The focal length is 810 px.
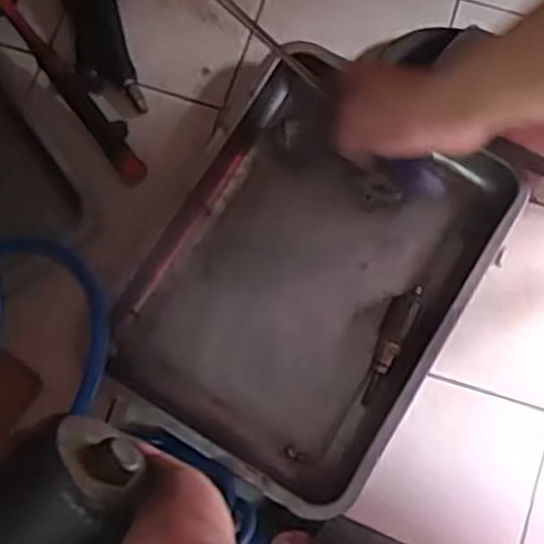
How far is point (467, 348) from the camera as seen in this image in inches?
30.97

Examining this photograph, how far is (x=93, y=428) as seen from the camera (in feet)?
0.930

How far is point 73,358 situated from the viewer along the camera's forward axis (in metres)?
0.788

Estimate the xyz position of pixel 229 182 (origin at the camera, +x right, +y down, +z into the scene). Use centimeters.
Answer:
(-4.4, -9.1, 82.6)

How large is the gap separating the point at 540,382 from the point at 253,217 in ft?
1.072

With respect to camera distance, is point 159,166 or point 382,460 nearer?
point 382,460

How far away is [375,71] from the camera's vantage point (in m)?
0.472

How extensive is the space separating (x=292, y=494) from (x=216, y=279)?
0.734 feet

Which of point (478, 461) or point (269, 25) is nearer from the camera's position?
point (478, 461)

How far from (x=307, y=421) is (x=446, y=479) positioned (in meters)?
0.139

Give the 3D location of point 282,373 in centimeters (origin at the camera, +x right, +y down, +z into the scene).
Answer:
(1.0, 9.8, 78.7)

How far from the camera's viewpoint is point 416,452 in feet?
2.459

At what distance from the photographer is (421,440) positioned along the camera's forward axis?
75.3 centimetres

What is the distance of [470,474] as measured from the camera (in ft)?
2.468

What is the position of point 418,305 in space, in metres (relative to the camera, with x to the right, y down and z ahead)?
(0.139, 0.032, 0.760)

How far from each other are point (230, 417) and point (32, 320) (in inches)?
8.91

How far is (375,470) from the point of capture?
74.0 cm

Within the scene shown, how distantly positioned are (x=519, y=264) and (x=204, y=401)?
34.3 cm

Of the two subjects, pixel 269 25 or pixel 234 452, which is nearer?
pixel 234 452

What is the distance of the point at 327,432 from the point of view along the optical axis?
76.6 centimetres

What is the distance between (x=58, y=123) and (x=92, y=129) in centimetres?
3.5
